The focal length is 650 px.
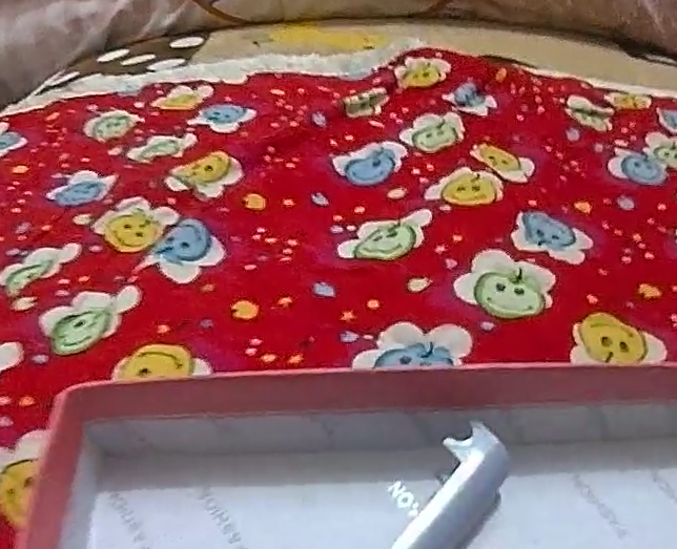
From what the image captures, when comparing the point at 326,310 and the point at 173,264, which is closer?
the point at 326,310

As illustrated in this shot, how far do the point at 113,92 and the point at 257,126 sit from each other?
0.456 ft

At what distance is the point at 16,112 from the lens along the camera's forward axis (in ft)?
1.434

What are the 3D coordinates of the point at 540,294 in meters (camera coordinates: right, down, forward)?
(0.075, 0.006, 0.231)

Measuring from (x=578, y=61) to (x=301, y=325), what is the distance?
0.427m

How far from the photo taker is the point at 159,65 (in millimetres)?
510

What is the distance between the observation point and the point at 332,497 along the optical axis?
0.552 ft

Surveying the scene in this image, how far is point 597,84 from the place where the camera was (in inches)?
17.16

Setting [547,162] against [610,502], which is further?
[547,162]

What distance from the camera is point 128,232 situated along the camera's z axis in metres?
0.285

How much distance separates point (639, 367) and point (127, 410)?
14.0 centimetres

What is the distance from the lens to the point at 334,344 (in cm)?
22.0

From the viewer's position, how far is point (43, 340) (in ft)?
0.728

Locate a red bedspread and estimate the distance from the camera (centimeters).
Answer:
(292,234), 28.0 centimeters

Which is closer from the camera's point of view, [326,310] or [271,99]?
[326,310]

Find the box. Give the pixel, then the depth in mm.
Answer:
[545, 381], 164 mm

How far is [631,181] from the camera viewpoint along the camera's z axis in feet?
1.069

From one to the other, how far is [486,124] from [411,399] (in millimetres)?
237

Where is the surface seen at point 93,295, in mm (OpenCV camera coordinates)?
(-98, 6, 246)
